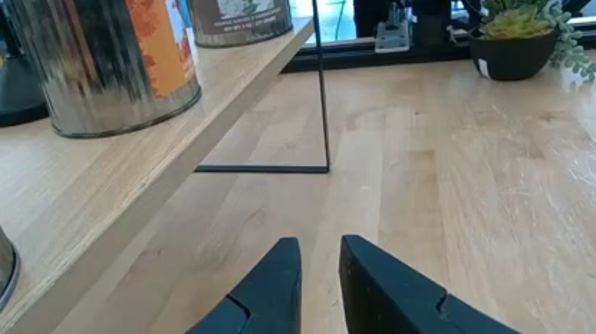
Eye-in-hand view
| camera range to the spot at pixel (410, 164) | 17.4 inches |
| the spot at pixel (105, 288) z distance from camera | 13.3 inches |
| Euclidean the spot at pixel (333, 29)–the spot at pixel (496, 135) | 21.9 inches |
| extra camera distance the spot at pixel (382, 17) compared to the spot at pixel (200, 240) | 22.8 inches |
